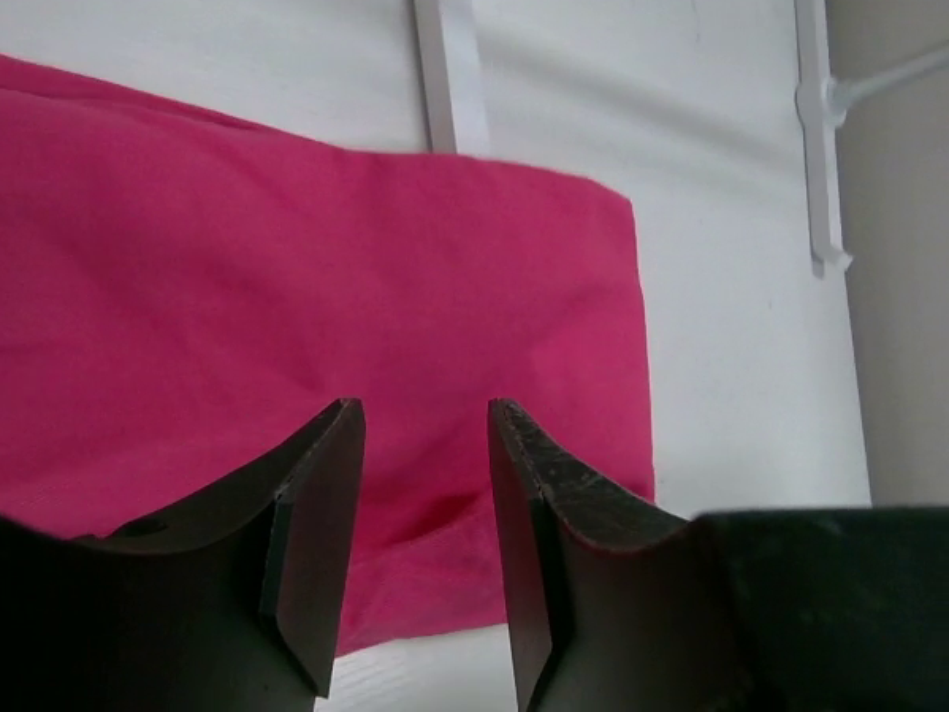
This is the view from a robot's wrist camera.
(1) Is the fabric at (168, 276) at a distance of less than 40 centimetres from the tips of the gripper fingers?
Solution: Yes.
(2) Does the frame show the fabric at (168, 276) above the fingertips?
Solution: Yes.
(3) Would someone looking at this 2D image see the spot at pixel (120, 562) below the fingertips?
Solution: Yes.
